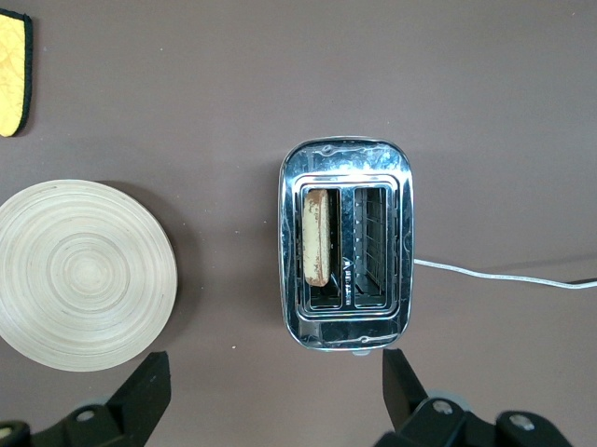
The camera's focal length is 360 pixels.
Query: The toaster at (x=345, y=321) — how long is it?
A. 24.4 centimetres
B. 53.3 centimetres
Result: A
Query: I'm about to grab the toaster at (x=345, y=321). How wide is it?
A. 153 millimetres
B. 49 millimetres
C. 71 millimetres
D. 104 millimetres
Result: A
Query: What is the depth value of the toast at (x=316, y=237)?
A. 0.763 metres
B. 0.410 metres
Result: B
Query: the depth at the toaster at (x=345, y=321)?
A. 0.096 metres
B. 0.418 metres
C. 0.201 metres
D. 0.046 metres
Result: B
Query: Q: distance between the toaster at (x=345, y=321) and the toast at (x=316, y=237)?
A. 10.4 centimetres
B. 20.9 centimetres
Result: A
